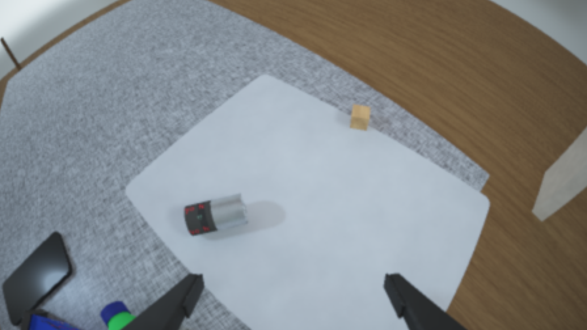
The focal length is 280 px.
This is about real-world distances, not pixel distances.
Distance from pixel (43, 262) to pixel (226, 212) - 27.7 cm
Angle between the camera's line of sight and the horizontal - 56 degrees
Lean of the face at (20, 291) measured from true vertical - 90 degrees
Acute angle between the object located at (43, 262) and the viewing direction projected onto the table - 47 degrees
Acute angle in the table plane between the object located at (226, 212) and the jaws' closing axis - 15 degrees
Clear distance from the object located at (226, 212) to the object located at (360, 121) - 16.7 cm
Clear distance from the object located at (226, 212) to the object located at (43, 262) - 17.9 cm
